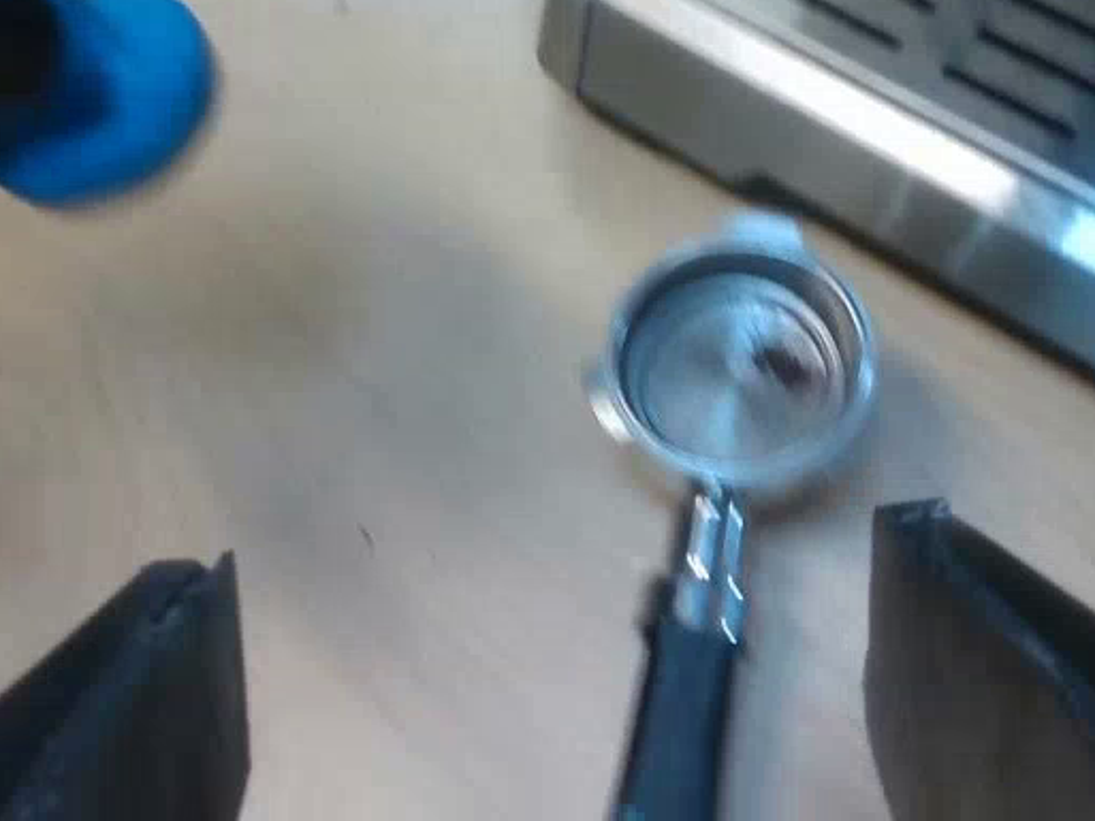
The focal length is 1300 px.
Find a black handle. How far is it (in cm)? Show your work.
Pixel: (671, 779)
Opposite edges: (636, 716), (722, 733)
Span in the image = √((722 - 636)² + (733 - 716)²) = 88 px
True span ≈ 1.8 cm
Depth = focal length × true span / span in the image = 1300 × 1.8 / 88 = 26.6 cm
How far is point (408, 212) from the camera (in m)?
0.391
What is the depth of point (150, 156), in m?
0.244
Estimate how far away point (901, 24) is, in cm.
33.6
